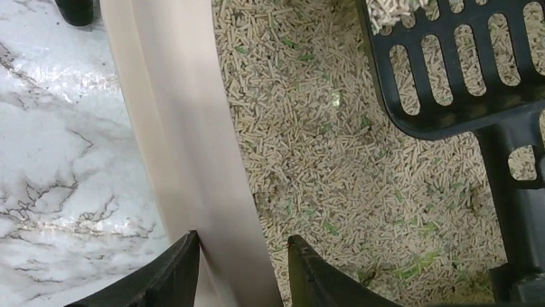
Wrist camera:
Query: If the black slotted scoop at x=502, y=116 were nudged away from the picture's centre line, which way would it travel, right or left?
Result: right
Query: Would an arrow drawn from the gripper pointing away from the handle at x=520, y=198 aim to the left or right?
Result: left
